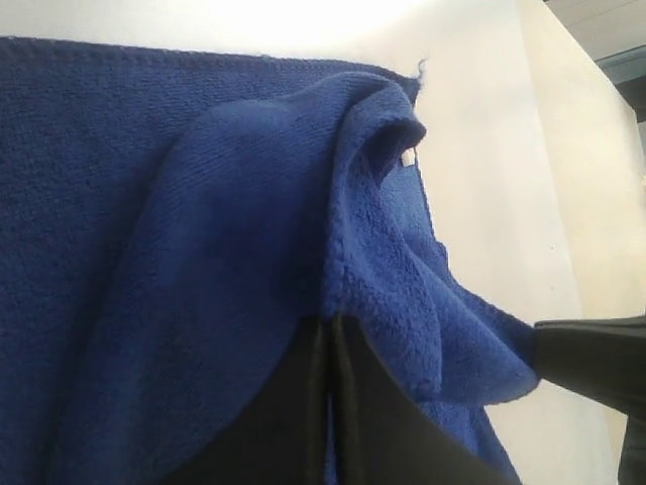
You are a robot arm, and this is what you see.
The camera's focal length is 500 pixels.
(1) Is it point (515, 425) or point (78, 108) that's closer to the camera?
Solution: Point (78, 108)
(2) For this image, is point (237, 206) less than 0.06m away from the camera? Reply YES or NO.
Solution: NO
(3) am i right that point (274, 196) is further from camera than point (239, 17)
Reply YES or NO.
Solution: NO
(4) Please report the distance between the lens and point (541, 69).
Solution: Approximately 0.648m
